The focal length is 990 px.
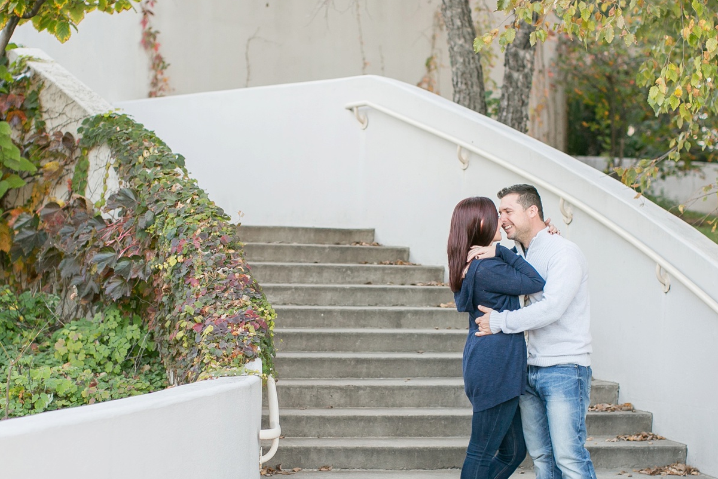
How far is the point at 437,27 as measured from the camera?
12.6 m

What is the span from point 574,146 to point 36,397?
36.3ft

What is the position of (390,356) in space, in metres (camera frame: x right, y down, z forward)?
(0.19, 0.70, 5.88)

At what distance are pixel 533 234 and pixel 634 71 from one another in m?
10.6

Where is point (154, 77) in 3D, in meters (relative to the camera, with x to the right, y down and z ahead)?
(-2.15, -1.71, 10.57)

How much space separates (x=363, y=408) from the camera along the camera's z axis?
5603mm

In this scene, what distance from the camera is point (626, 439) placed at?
5.39m

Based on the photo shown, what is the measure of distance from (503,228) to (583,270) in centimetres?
44

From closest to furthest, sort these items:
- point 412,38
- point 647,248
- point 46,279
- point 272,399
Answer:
point 272,399 → point 647,248 → point 46,279 → point 412,38

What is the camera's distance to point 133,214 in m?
6.07

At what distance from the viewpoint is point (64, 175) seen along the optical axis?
6.95 metres

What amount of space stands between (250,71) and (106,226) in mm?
5358

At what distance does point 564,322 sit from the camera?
4.36m

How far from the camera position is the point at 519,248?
539 centimetres

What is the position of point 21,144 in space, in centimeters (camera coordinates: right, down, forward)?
(-239, -67, 712)

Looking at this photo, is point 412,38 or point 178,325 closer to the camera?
point 178,325

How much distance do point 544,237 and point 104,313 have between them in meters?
2.86

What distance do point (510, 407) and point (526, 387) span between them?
0.43ft

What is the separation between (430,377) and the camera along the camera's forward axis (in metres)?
5.90

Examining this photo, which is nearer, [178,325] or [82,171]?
[178,325]

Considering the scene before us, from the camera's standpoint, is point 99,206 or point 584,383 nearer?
point 584,383

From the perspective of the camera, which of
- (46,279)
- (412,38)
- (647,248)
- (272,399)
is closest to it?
(272,399)

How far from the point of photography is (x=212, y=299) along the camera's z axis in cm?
502
